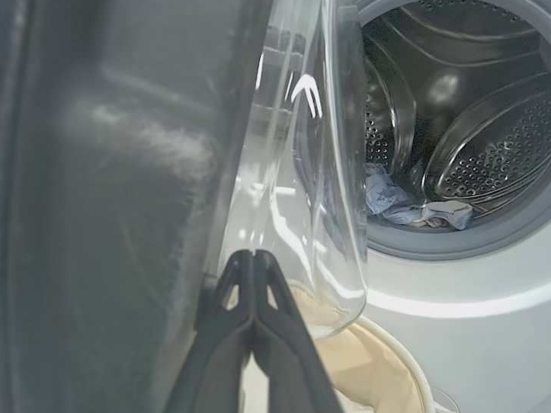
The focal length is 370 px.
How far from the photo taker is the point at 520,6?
37.9 centimetres

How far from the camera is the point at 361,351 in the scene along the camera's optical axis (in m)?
0.576

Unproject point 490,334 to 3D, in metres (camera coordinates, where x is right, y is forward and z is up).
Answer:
(0.297, 0.493, -0.176)

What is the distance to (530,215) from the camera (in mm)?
439

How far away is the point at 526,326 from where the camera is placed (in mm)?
466

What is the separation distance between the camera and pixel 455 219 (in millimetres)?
544

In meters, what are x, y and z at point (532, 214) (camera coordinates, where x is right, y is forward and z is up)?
(0.305, 0.438, -0.010)

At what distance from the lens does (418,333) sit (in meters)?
0.543

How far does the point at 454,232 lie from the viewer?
0.526 metres

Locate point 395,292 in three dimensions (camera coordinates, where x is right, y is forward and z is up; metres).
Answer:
(0.184, 0.556, -0.133)

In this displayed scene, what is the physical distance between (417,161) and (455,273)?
1.388ft

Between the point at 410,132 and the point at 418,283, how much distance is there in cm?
43.6

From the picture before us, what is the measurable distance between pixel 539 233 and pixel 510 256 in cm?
4.3

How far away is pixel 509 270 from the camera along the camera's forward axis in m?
0.473

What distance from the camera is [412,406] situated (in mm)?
476
